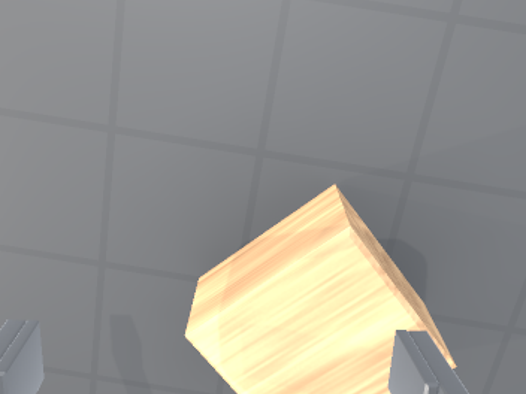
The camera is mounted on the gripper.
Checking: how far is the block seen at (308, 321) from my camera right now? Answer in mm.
132 mm or so.
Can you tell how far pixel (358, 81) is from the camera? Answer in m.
Somewhere near 0.15 m.
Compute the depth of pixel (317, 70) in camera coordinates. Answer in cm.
Roughly 15 cm from the viewpoint.
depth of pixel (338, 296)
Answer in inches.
5 in.
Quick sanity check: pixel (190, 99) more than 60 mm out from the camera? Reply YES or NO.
YES
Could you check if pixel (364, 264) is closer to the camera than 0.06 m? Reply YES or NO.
NO
